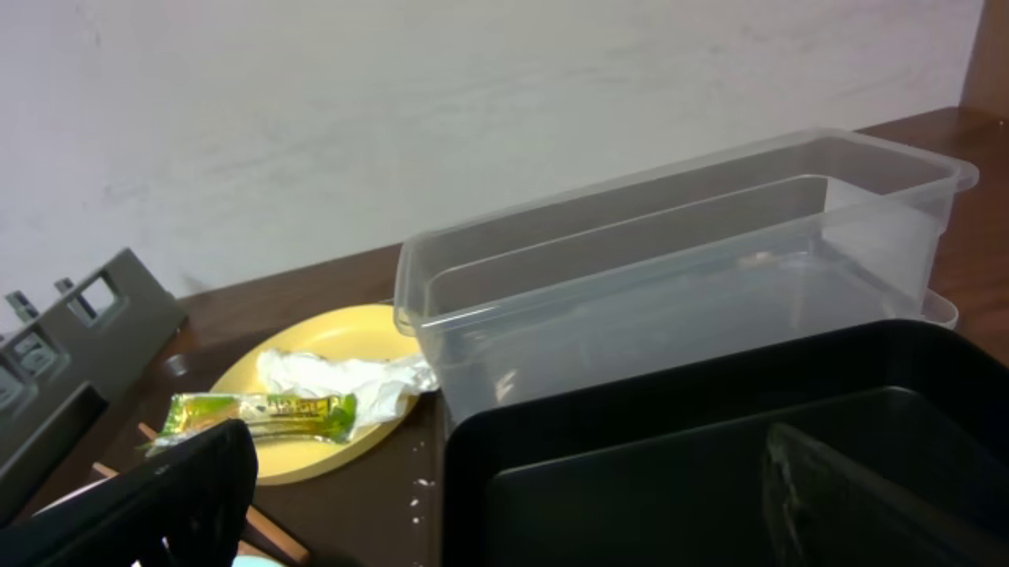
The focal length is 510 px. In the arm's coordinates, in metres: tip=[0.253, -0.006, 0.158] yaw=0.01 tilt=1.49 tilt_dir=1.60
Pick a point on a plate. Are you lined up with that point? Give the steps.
Plate: pixel (303, 457)
Going straight down, the gripper lands: below the image
Offset right in the image ≈ -0.182 m
Offset up in the image ≈ 0.177 m
Image right, in the arm's axes = (cos(yaw), sin(yaw)) = (cos(0.01), sin(0.01)) = (1.000, 0.010)
Image up, in the arm's axes = (-sin(yaw), cos(yaw)) = (-0.010, 1.000)
Move = offset right * image right + offset up * image up = -0.182 * (1.000, 0.010) + 0.177 * (-0.010, 1.000) = (-0.184, 0.175) m
Target = tip + move = (0.253, -0.006) + (-0.184, 0.175) = (0.069, 0.169) m
Distance to move = sqrt((-0.184)^2 + 0.175^2) = 0.254 m
Lined up (within 0.02 m)? 0.254 >= 0.02, so no
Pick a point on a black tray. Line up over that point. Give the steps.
Black tray: pixel (694, 474)
Going straight down, the gripper lands: below the image
Offset right in the image ≈ 0.059 m
Offset up in the image ≈ 0.118 m
Image right, in the arm's axes = (cos(yaw), sin(yaw)) = (cos(0.01), sin(0.01)) = (1.000, 0.010)
Image up, in the arm's axes = (-sin(yaw), cos(yaw)) = (-0.010, 1.000)
Move = offset right * image right + offset up * image up = 0.059 * (1.000, 0.010) + 0.118 * (-0.010, 1.000) = (0.058, 0.119) m
Target = tip + move = (0.253, -0.006) + (0.058, 0.119) = (0.311, 0.113) m
Distance to move = sqrt(0.058^2 + 0.119^2) = 0.132 m
Lined up before the move (within 0.02 m)? 0.132 >= 0.02, so no
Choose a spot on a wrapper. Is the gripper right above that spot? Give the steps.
Wrapper: pixel (260, 413)
Going straight down, the gripper lands: below the image
Offset right in the image ≈ -0.205 m
Offset up in the image ≈ 0.194 m
Image right, in the arm's axes = (cos(yaw), sin(yaw)) = (cos(0.01), sin(0.01)) = (1.000, 0.010)
Image up, in the arm's axes = (-sin(yaw), cos(yaw)) = (-0.010, 1.000)
Move = offset right * image right + offset up * image up = -0.205 * (1.000, 0.010) + 0.194 * (-0.010, 1.000) = (-0.207, 0.192) m
Target = tip + move = (0.253, -0.006) + (-0.207, 0.192) = (0.046, 0.186) m
Distance to move = sqrt((-0.207)^2 + 0.192^2) = 0.282 m
Lined up (within 0.02 m)? 0.282 >= 0.02, so no
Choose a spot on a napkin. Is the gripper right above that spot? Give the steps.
Napkin: pixel (339, 375)
Going straight down, the gripper lands: below the image
Offset right in the image ≈ -0.166 m
Offset up in the image ≈ 0.238 m
Image right, in the arm's axes = (cos(yaw), sin(yaw)) = (cos(0.01), sin(0.01)) = (1.000, 0.010)
Image up, in the arm's axes = (-sin(yaw), cos(yaw)) = (-0.010, 1.000)
Move = offset right * image right + offset up * image up = -0.166 * (1.000, 0.010) + 0.238 * (-0.010, 1.000) = (-0.168, 0.236) m
Target = tip + move = (0.253, -0.006) + (-0.168, 0.236) = (0.085, 0.230) m
Distance to move = sqrt((-0.168)^2 + 0.236^2) = 0.290 m
Lined up (within 0.02 m)? 0.290 >= 0.02, so no
